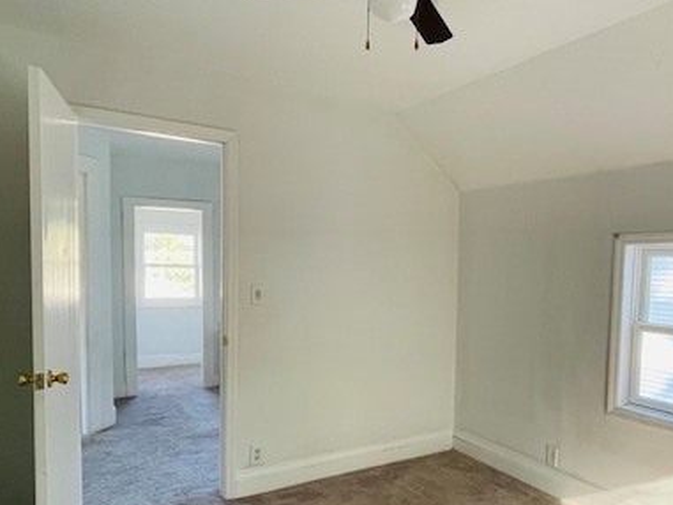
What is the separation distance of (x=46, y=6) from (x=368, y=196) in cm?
188

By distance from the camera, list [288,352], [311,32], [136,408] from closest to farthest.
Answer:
[311,32] → [288,352] → [136,408]

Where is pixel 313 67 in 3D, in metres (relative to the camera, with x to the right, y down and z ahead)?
(-0.10, -0.97, 2.93)

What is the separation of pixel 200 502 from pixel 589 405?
91.7 inches

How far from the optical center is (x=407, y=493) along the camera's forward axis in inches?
121

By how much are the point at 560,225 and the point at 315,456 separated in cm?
213

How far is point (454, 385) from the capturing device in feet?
12.7

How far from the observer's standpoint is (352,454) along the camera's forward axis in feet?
11.3

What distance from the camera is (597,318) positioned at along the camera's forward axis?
9.23 ft

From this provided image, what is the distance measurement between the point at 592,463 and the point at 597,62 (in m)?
2.14

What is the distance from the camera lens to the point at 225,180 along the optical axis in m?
3.16

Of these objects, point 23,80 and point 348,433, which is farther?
point 348,433

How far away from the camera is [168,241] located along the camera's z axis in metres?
7.66

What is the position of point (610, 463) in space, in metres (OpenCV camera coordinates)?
(1.53, 1.18, 2.67)

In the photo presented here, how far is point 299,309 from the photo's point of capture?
3.32m

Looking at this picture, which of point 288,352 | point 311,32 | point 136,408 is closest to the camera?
point 311,32

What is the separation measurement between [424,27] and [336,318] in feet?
6.53

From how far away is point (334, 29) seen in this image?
7.96 feet

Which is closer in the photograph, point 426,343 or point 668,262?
point 668,262

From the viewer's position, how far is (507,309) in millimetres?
3416

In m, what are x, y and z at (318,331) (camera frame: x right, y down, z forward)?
(-0.09, 0.51, 3.38)

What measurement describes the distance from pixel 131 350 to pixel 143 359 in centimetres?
169

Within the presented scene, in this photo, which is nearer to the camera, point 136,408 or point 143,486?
point 143,486
